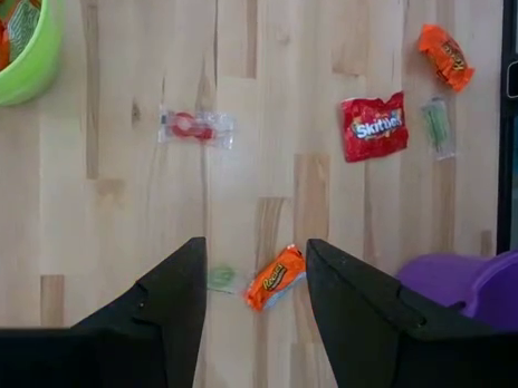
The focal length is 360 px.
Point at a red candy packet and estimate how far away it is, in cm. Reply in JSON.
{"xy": [372, 118], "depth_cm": 40.2}
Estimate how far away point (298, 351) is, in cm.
41.0
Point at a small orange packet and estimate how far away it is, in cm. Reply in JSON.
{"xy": [439, 46], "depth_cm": 41.0}
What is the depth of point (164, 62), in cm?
37.3
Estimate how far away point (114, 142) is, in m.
0.37
